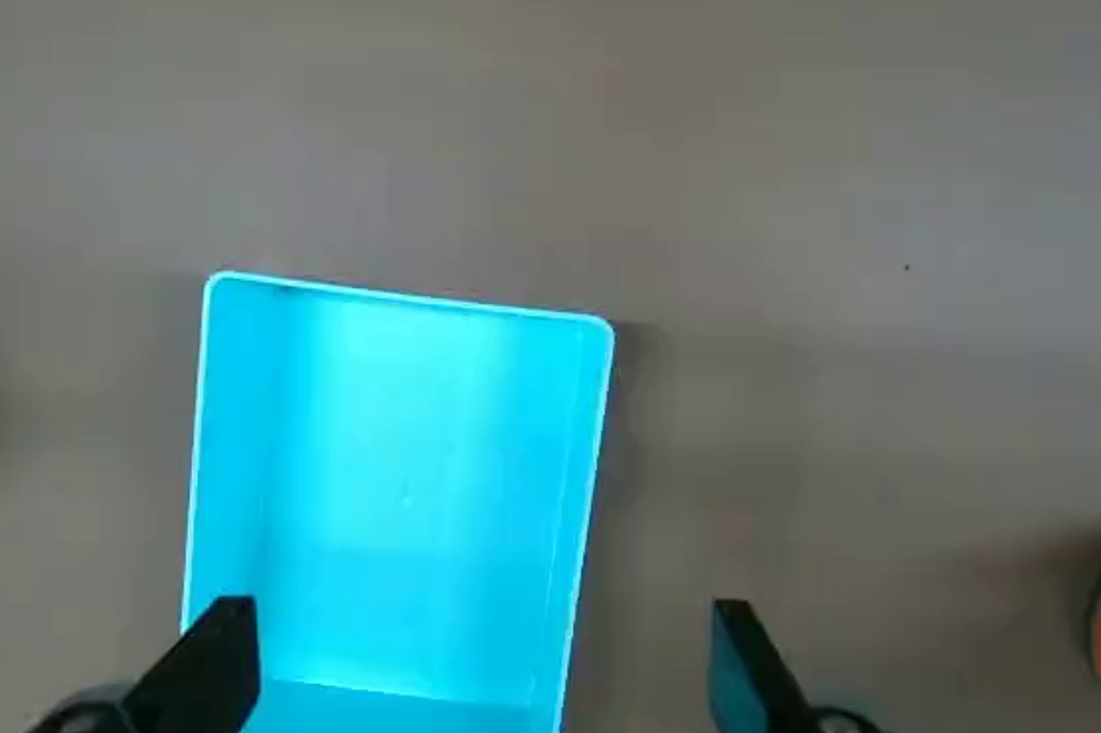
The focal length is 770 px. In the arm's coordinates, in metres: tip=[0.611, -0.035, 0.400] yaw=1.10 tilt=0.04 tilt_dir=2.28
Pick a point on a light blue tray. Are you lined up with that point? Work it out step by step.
Light blue tray: pixel (388, 510)
Spot straight below the gripper: (519, 381)
Offset right in the picture ≈ -0.097 m
Offset up in the picture ≈ -0.096 m
Picture right, in the arm's axes = (cos(yaw), sin(yaw)) = (cos(1.10), sin(1.10)) = (0.454, 0.891)
Picture up, in the arm's axes = (-sin(yaw), cos(yaw)) = (-0.891, 0.454)
Move = offset right × picture right + offset up × picture up = -0.097 × (0.454, 0.891) + (-0.096) × (-0.891, 0.454) = (0.041, -0.130) m
Target = tip + move = (0.611, -0.035) + (0.041, -0.130) = (0.652, -0.165) m
Distance to move = √(0.041² + (-0.130)²) = 0.136 m
Lined up (within 0.02 m)? 0.136 ≥ 0.02, so no
